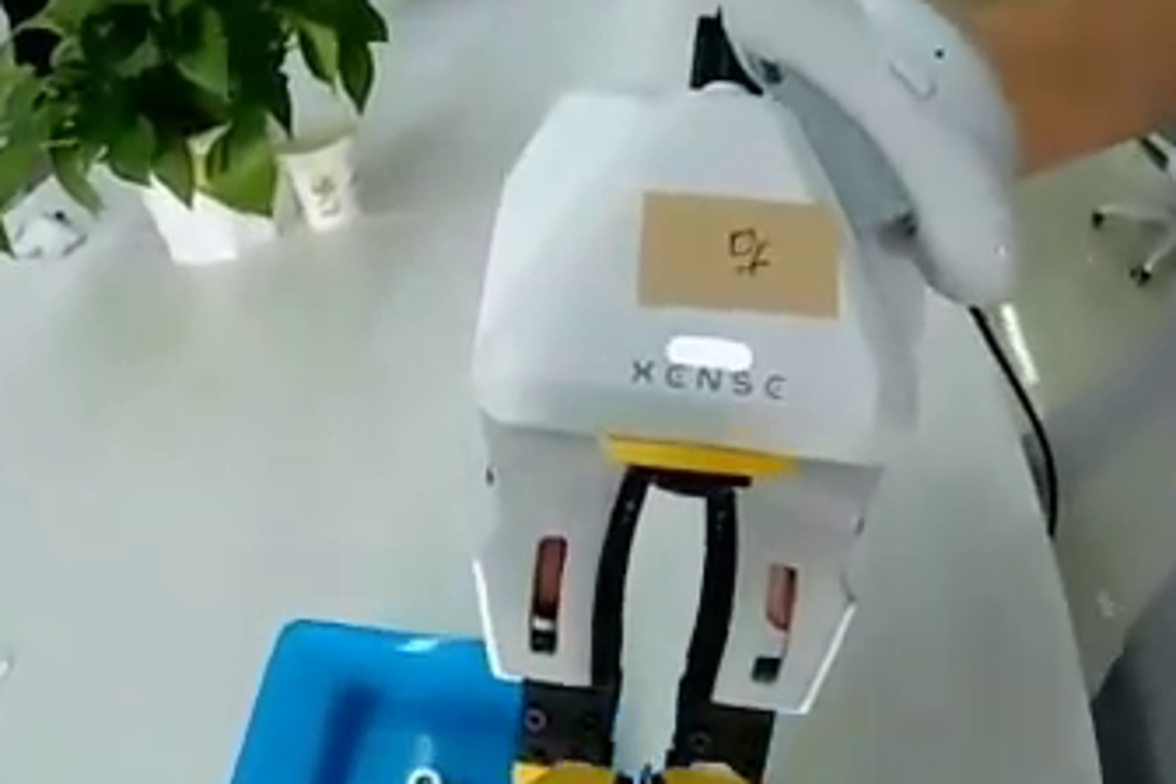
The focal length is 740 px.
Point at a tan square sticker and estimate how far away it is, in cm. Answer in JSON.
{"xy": [715, 250], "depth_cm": 9.0}
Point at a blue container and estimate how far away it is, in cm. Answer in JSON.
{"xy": [358, 705], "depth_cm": 29.6}
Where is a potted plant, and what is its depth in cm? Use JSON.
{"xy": [218, 29], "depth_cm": 36.0}
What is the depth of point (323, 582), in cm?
34.5
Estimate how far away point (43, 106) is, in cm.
39.0
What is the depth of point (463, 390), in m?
0.439
